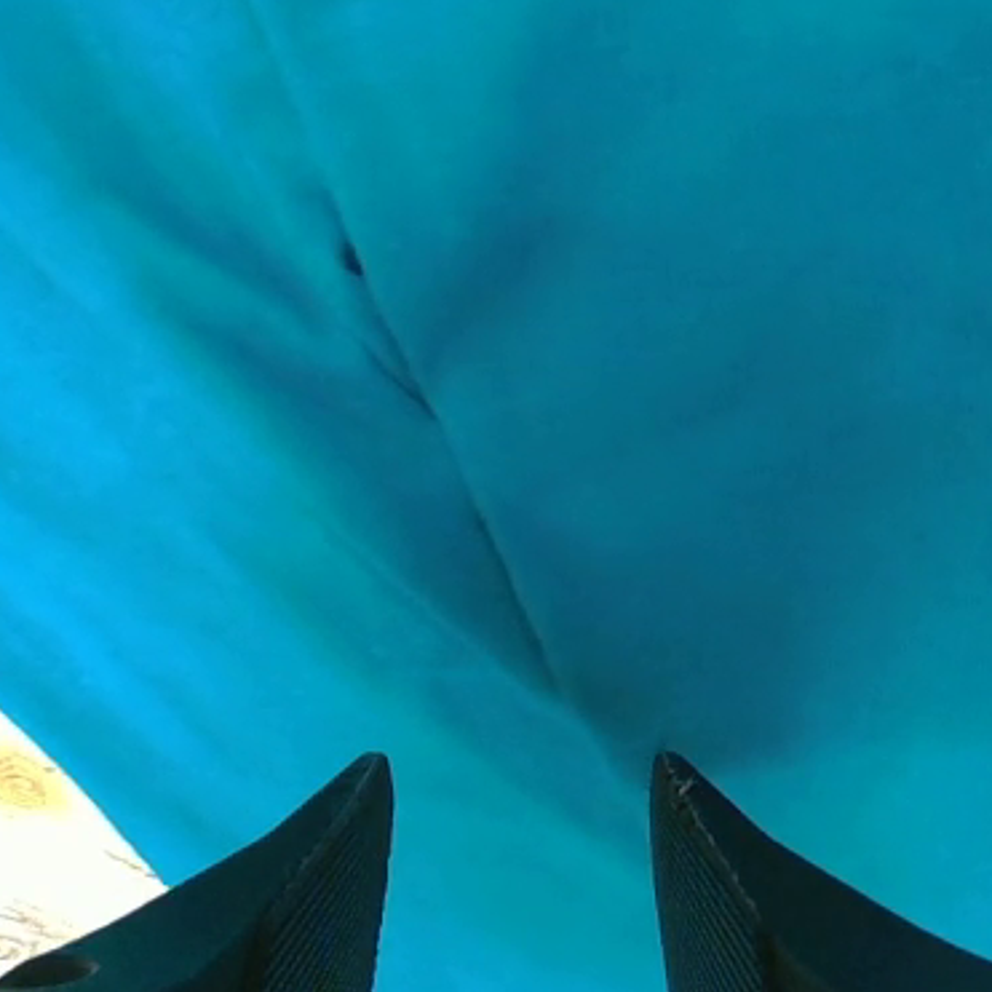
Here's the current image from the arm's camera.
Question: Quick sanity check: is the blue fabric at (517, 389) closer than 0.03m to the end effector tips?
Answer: No.

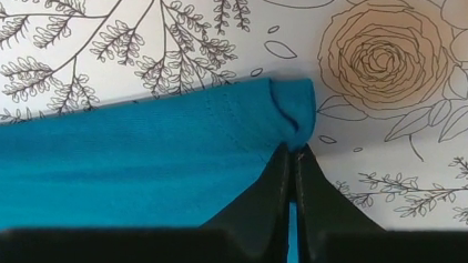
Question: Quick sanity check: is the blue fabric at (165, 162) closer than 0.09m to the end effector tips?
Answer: Yes.

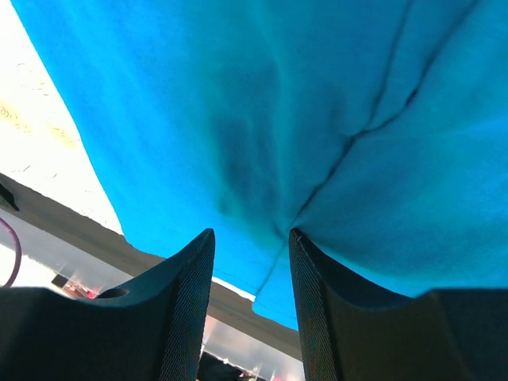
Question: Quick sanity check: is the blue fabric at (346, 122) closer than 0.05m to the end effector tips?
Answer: No.

